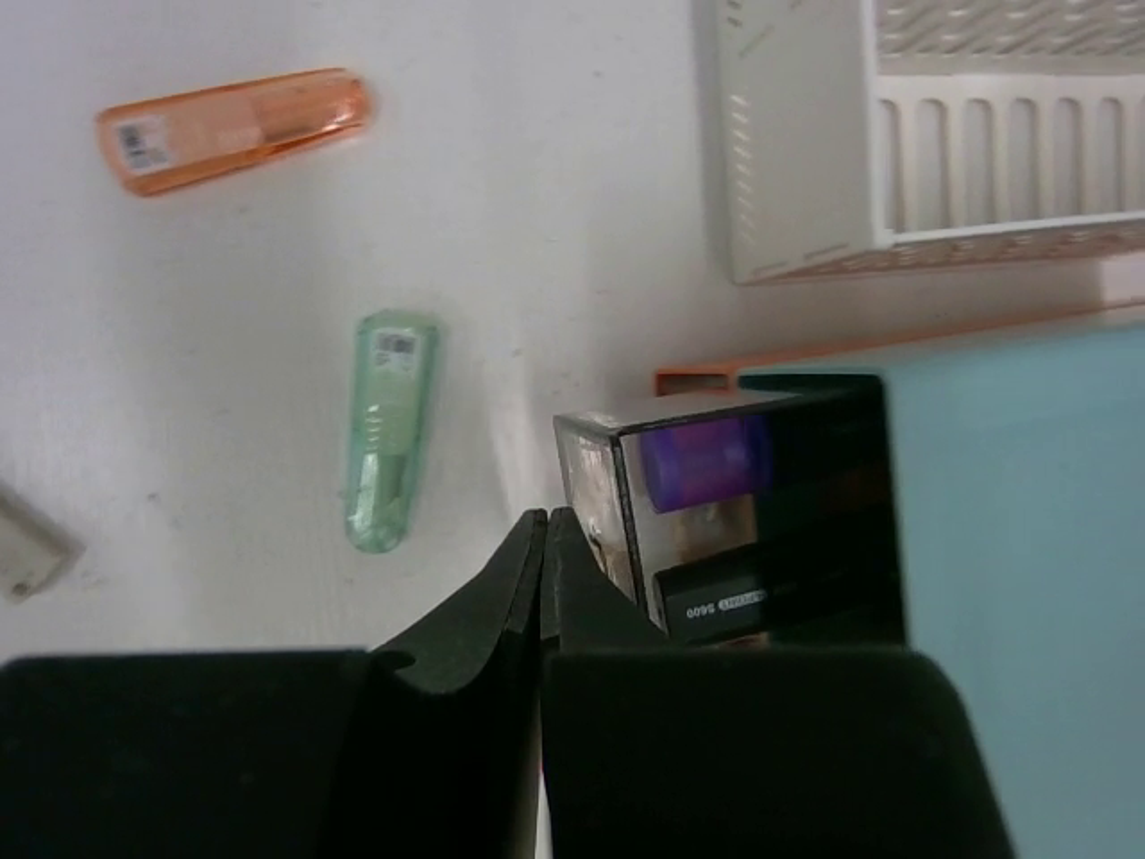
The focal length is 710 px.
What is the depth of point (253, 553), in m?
0.254
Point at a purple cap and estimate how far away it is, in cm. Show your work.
Pixel: (712, 460)
Opposite edges: (644, 474), (768, 449)
Size in the image = √((768 - 644)² + (474 - 449)²) = 126 px
Real size ≈ 3.4 cm
Depth = focal length · real size / size in the image = 710 · 3.4 / 126 = 19.2 cm
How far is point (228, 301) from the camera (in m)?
0.244
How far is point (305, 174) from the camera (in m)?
0.245
